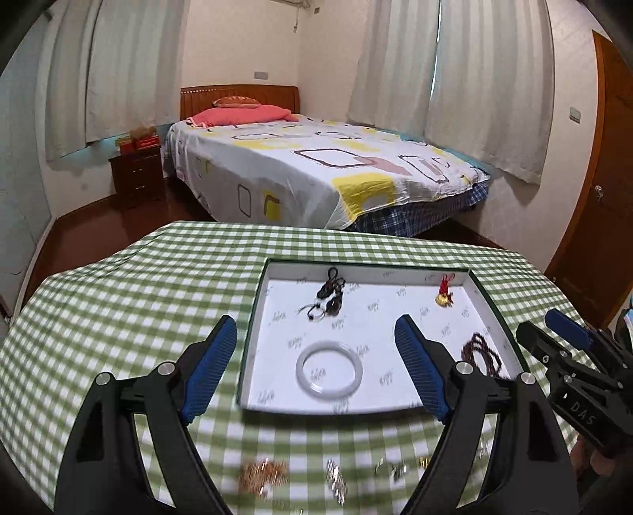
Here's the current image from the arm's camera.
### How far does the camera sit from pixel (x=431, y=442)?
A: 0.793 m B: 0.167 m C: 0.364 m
B

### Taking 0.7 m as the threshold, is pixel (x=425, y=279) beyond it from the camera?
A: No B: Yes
A

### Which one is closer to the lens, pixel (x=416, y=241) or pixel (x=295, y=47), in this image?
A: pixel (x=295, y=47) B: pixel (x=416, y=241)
B

